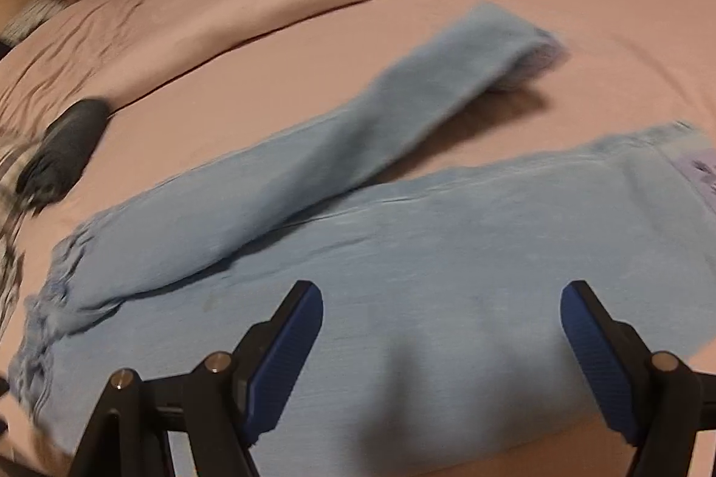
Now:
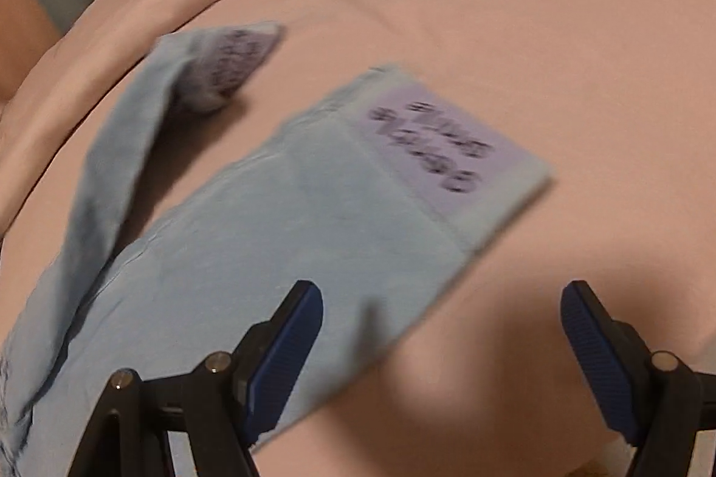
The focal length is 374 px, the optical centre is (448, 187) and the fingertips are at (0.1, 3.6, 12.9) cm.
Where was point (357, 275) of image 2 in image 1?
[690, 283]
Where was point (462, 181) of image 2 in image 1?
out of view
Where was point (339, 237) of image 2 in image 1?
[677, 251]
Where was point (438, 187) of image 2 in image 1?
out of view
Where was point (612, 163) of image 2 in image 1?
out of view
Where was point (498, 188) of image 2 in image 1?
out of view
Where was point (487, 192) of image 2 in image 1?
out of view
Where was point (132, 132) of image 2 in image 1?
[453, 77]
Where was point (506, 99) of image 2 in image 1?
out of view
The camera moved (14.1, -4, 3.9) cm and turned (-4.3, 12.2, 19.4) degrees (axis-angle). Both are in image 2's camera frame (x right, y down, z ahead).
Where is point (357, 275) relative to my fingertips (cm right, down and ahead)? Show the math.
Match in image 1: (690, 283)
Lens distortion: too large to triangulate
Depth by eye ~ 15.2 cm
Right of the camera ~ -3.9 cm
Down from the camera ~ 3.7 cm
From the fingertips = (right, down, depth) - fingertips = (-3.9, 3.7, 15.2) - (0.1, 3.6, 12.9) = (-4.0, 0.1, 2.3) cm
Would closing now pinch that exact spot? no
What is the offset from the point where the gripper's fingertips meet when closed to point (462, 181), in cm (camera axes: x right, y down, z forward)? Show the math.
Match in image 1: out of view, so can't triangulate
Depth by eye ~ 16.4 cm
Right of the camera = (x - centre x) * depth / focal length = (462 - 448) * 16.4 / 374 = 0.6 cm
Down from the camera = (y - centre y) * depth / focal length = (181 - 187) * 16.4 / 374 = -0.3 cm
From the fingertips = (right, down, depth) - fingertips = (0.6, -0.3, 16.4) - (0.1, 3.6, 12.9) = (0.5, -3.9, 3.5) cm
Would closing now pinch that exact spot? no
